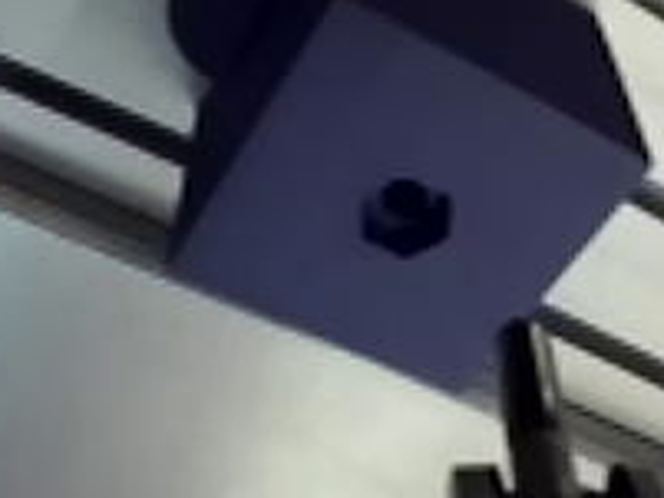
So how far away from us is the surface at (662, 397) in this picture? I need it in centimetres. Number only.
38.5
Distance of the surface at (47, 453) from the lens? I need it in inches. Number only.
15.1
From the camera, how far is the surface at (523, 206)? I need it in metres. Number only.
0.259
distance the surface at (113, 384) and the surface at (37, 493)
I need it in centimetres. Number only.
5.6
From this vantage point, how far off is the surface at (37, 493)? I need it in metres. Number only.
0.394
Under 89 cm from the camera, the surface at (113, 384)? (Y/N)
Y
